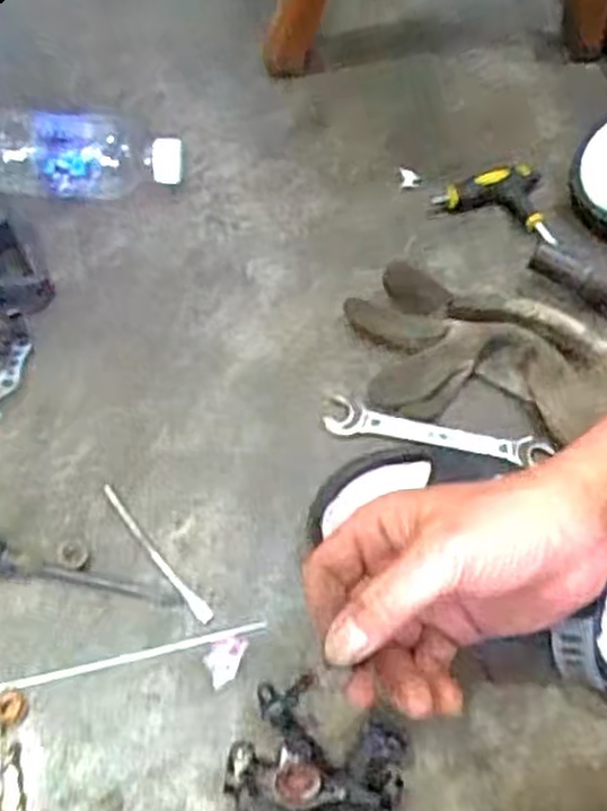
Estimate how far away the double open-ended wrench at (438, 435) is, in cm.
53.3
